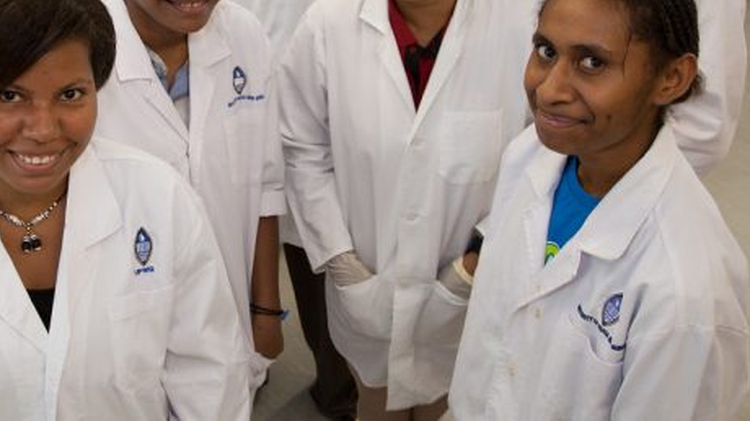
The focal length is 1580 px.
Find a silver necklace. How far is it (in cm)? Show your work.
Pixel: (30, 226)
Edge pixels: (17, 227), (64, 198)
Span in pixels = sqrt((64 - 17)^2 + (227 - 198)^2) = 55 px
True span ≈ 6.9 cm
Depth = focal length * true span / span in pixels = 1580 * 6.9 / 55 = 198.2 cm
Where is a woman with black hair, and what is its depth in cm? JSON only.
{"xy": [196, 61], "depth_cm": 226.9}
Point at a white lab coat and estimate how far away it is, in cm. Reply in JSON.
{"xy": [398, 165], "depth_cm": 232.3}
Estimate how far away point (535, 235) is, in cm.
207.2
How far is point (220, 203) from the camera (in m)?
2.31
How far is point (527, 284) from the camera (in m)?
2.06
